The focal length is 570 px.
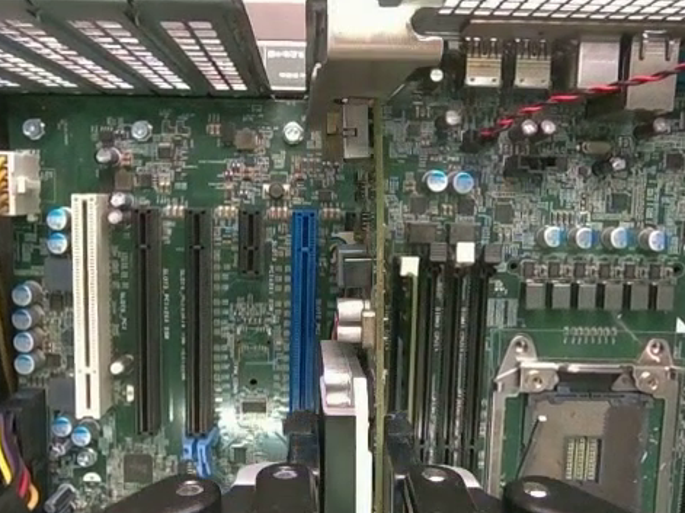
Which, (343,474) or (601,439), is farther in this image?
(601,439)

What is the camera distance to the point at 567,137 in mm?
226

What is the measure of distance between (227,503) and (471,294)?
145 mm

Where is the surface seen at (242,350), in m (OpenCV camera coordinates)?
(-0.040, 0.038, 0.227)

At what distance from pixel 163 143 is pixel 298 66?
0.076 metres

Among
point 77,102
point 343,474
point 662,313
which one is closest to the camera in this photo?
point 343,474

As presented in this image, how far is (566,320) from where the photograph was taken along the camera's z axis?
23.3 centimetres

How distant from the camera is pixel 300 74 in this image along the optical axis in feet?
0.592

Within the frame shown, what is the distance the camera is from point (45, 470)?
22.1cm

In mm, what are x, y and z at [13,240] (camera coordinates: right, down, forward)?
(-129, -6, 217)

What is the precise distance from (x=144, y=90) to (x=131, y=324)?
0.090m

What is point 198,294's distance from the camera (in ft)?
0.720

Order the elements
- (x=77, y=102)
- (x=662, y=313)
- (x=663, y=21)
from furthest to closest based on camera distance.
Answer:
(x=662, y=313) → (x=77, y=102) → (x=663, y=21)

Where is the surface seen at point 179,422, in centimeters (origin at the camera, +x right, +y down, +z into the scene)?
(-6.6, 6.7, 22.8)

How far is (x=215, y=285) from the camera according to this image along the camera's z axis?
0.734 ft

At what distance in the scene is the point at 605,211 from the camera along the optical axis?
0.230 meters

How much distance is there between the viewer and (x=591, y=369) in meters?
0.227

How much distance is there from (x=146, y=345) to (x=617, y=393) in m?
0.189

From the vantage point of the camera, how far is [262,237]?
21.8cm

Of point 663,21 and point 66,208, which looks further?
point 66,208

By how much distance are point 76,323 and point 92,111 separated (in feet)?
0.267

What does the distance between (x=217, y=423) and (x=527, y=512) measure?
0.157m

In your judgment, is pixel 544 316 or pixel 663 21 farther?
pixel 544 316
